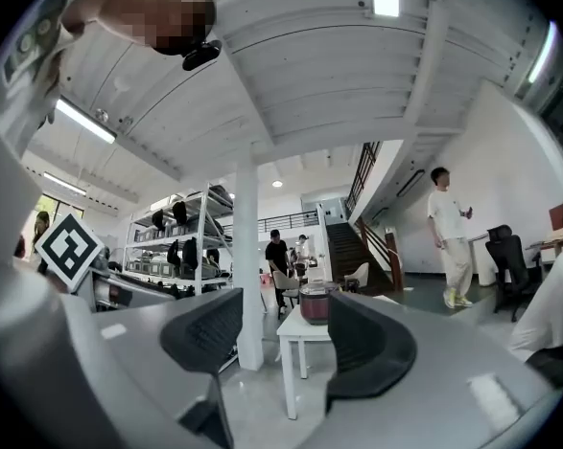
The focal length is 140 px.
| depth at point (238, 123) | 1.6 m |
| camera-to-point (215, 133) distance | 1.7 m |
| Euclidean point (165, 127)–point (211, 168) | 1.0 m |
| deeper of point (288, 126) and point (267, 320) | point (267, 320) |
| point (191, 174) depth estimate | 2.4 m |
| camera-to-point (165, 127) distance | 1.4 m |
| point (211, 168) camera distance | 2.2 m |
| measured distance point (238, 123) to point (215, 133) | 0.4 m |
